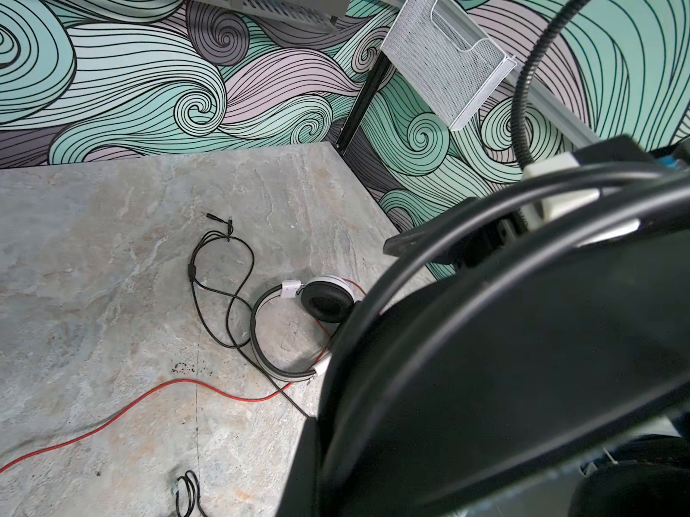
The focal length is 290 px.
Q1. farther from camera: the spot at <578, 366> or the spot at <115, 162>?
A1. the spot at <115, 162>

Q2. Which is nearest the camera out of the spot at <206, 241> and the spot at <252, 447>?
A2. the spot at <252, 447>

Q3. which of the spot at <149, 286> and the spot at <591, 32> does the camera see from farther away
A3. the spot at <591, 32>

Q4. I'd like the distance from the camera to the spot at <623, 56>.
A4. 552 mm

